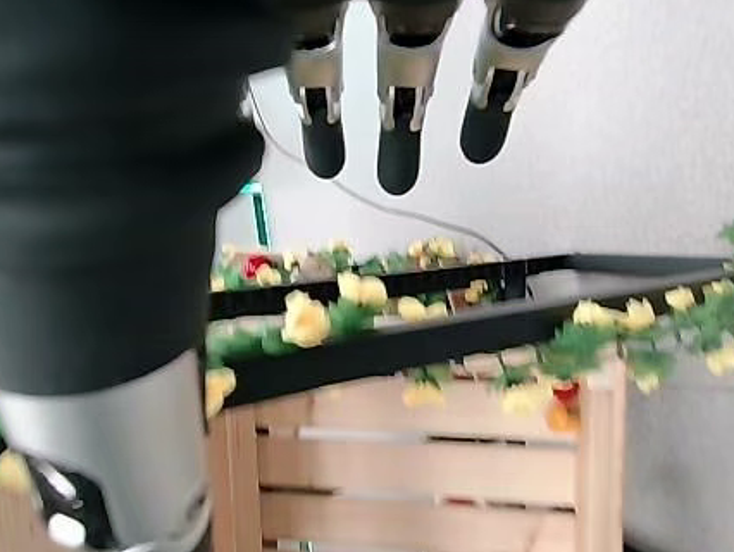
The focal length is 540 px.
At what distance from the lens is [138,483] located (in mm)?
74

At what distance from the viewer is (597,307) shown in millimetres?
468

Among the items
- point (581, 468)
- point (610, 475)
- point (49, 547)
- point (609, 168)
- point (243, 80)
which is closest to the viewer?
point (243, 80)

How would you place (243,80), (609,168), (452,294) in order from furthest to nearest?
(609,168), (452,294), (243,80)

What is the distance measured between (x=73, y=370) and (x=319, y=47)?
10.8 cm

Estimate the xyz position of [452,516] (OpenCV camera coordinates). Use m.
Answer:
(0.094, 0.268, 0.602)

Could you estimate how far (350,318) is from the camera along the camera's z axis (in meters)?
0.382

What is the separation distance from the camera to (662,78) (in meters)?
0.834

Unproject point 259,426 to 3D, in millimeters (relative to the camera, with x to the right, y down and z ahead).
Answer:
(-129, 181, 635)

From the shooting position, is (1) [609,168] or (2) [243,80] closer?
(2) [243,80]

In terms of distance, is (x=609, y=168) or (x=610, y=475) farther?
(x=609, y=168)

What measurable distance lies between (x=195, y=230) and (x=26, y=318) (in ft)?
0.069

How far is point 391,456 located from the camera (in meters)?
0.610

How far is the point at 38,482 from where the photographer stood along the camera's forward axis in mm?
73

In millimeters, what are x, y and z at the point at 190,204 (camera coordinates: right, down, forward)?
(-20, -8, 59)

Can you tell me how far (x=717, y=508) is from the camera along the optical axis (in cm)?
75.5

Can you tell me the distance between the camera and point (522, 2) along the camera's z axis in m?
0.100

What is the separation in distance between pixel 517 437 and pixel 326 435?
0.210 meters

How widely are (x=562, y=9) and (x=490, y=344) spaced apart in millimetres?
346

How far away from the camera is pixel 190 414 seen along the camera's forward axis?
0.249ft

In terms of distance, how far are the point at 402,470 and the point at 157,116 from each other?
1.989ft

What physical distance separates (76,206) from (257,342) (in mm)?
282
